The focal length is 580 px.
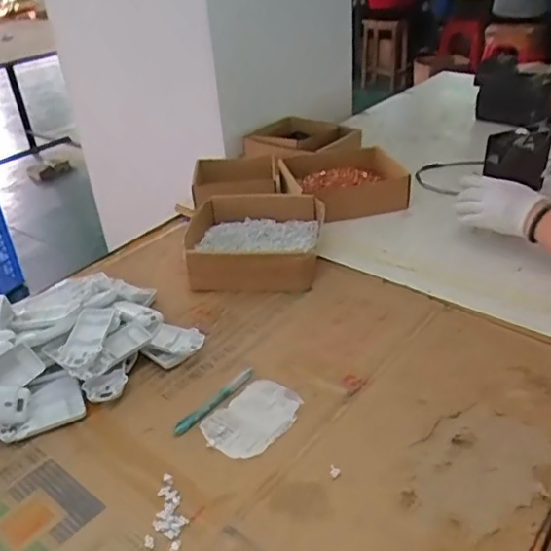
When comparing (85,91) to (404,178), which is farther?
(85,91)

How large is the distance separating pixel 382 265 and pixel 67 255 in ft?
5.089

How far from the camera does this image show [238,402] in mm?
687

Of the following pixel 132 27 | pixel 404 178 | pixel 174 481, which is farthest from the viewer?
pixel 132 27

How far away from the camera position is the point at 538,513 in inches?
21.35

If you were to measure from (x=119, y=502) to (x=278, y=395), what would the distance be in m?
0.211

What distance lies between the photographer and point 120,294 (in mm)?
826

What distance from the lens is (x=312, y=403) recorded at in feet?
2.196

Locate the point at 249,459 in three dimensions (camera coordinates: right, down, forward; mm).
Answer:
(-27, 195, 613)

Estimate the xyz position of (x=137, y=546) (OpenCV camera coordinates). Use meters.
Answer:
(-0.127, 0.251, 0.533)

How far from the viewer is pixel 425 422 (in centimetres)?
64.0

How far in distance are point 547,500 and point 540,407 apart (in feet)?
0.422

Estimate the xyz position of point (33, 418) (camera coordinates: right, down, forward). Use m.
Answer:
(-0.280, 0.165, 0.668)

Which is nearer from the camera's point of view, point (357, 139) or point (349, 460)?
point (349, 460)

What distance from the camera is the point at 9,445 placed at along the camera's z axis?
63.6cm

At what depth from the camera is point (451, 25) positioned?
7.927ft

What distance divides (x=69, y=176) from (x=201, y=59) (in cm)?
164.5

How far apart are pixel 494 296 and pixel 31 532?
2.059ft

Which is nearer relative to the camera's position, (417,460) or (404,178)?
(417,460)

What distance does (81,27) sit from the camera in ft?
4.432

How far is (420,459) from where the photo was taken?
23.75 inches

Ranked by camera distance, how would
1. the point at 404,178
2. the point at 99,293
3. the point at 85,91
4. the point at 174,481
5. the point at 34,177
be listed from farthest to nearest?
the point at 34,177 → the point at 85,91 → the point at 404,178 → the point at 99,293 → the point at 174,481

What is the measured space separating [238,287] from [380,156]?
403mm
